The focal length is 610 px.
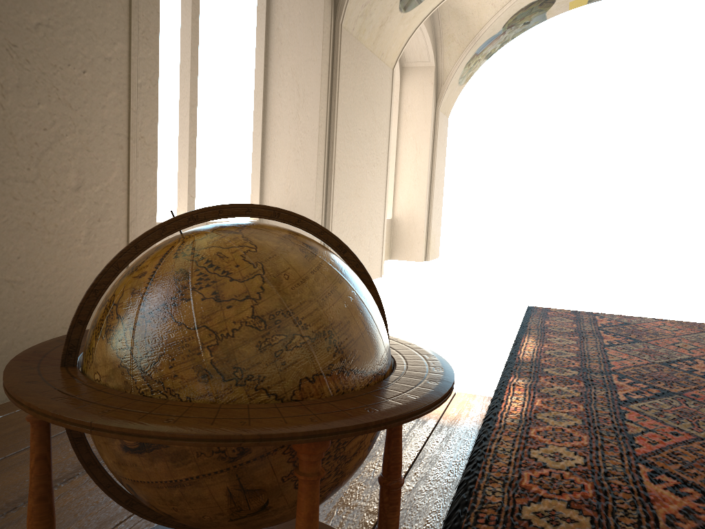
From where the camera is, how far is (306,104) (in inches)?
360

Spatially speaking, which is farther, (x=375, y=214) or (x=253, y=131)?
(x=375, y=214)

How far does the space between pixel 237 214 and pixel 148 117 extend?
4110 mm

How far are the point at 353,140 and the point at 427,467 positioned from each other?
7.70 m

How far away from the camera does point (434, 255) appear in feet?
58.8

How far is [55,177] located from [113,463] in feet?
11.2

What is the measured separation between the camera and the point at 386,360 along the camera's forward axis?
1.74 meters

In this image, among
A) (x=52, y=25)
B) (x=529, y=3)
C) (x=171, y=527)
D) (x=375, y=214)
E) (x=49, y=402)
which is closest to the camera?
(x=49, y=402)

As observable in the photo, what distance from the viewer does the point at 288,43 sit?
9157mm

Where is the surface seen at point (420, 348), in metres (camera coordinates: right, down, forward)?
(0.23, 0.24, 2.07)

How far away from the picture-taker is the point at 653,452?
149 inches

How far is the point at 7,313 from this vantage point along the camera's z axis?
4100 mm

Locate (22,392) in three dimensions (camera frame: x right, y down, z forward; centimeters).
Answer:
(-77, 27, 142)

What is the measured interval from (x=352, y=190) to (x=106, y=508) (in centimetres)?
822

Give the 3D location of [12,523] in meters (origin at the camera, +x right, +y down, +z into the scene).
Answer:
(-1.48, 1.08, 2.66)

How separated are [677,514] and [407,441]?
151 cm

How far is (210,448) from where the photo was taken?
1.43 m

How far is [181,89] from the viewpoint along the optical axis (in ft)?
24.7

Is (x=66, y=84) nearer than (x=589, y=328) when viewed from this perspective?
Yes

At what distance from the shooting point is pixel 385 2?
1038 centimetres

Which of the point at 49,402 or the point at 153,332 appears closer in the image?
the point at 49,402

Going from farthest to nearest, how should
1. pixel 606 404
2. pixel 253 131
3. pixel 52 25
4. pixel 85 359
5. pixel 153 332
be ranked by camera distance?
1. pixel 253 131
2. pixel 606 404
3. pixel 52 25
4. pixel 85 359
5. pixel 153 332
